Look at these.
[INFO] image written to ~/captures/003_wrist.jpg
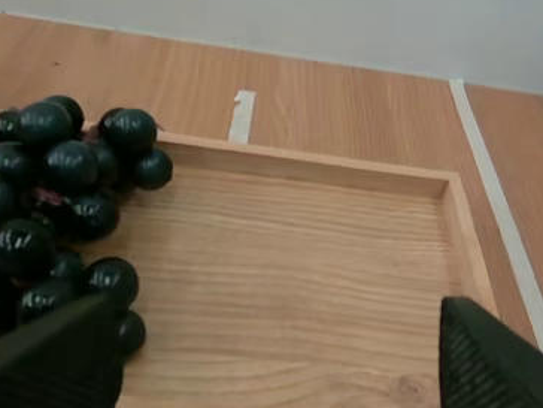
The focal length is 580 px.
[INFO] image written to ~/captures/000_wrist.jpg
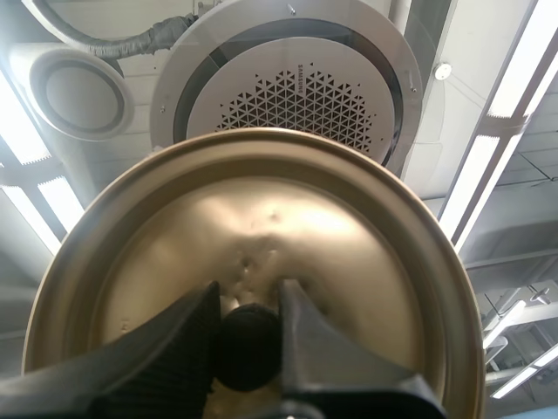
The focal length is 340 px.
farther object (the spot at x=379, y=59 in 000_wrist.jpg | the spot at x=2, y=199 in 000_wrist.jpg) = The spot at x=2, y=199 in 000_wrist.jpg.
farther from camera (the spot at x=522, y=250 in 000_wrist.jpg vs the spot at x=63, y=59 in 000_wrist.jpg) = The spot at x=522, y=250 in 000_wrist.jpg.
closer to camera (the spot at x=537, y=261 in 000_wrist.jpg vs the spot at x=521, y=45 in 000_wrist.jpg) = The spot at x=521, y=45 in 000_wrist.jpg.
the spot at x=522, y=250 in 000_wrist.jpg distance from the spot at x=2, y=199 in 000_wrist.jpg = 3263 millimeters.
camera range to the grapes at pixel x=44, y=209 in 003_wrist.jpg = 246 millimeters.
